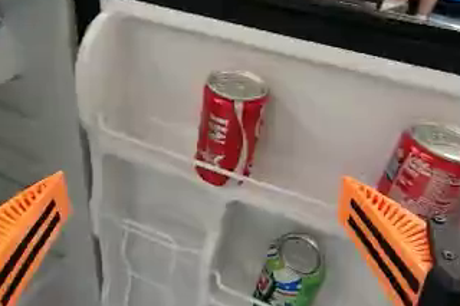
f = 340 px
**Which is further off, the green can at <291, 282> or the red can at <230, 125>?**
The green can is farther.

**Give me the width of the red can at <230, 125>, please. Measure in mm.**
Around 51 millimetres across.

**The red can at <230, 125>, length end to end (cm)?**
It's about 10.7 centimetres long.

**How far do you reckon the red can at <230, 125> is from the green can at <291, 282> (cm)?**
Just about 19.6 centimetres.

